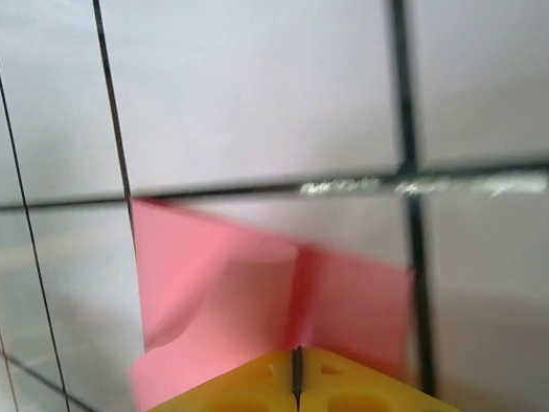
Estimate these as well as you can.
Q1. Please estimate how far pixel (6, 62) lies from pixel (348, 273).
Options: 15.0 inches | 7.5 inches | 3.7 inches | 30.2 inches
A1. 7.5 inches

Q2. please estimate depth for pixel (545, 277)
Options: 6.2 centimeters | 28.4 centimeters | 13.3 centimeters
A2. 6.2 centimeters

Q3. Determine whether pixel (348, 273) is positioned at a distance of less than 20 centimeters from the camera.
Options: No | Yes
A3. Yes

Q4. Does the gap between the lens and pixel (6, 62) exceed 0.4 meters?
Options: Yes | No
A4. No

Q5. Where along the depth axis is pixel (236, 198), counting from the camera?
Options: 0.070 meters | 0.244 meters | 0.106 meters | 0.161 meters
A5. 0.106 meters

